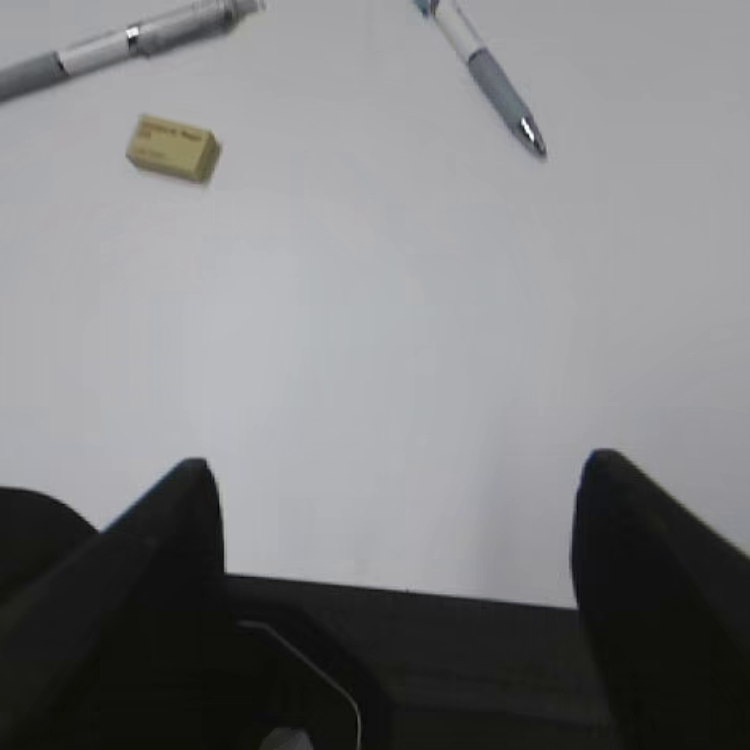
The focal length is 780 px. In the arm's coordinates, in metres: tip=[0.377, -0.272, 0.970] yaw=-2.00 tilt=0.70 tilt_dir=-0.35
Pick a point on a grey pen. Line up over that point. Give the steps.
Grey pen: pixel (78, 64)
Where the gripper would land: (422, 543)
Offset right in the image ~ -0.150 m
Offset up in the image ~ 0.210 m
Image right, in the arm's axes = (cos(yaw), sin(yaw)) = (cos(-2.00), sin(-2.00)) = (-0.416, -0.909)
Image up, in the arm's axes = (-sin(yaw), cos(yaw)) = (0.909, -0.416)
Move = offset right * image right + offset up * image up = -0.150 * (-0.416, -0.909) + 0.210 * (0.909, -0.416) = (0.253, 0.049) m
Target = tip + move = (0.377, -0.272) + (0.253, 0.049) = (0.630, -0.223) m
Length of the move = sqrt(0.253**2 + 0.049**2) = 0.258 m
Lined up already (within 0.02 m)? 0.258 >= 0.02, so no
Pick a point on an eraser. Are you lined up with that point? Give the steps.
Eraser: pixel (167, 146)
Where the gripper would land: (422, 543)
Offset right in the image ~ -0.106 m
Offset up in the image ~ 0.165 m
Image right, in the arm's axes = (cos(yaw), sin(yaw)) = (cos(-2.00), sin(-2.00)) = (-0.416, -0.909)
Image up, in the arm's axes = (-sin(yaw), cos(yaw)) = (0.909, -0.416)
Move = offset right * image right + offset up * image up = -0.106 * (-0.416, -0.909) + 0.165 * (0.909, -0.416) = (0.194, 0.028) m
Target = tip + move = (0.377, -0.272) + (0.194, 0.028) = (0.571, -0.244) m
Length of the move = sqrt(0.194**2 + 0.028**2) = 0.196 m
Lined up (within 0.02 m)? 0.196 >= 0.02, so no
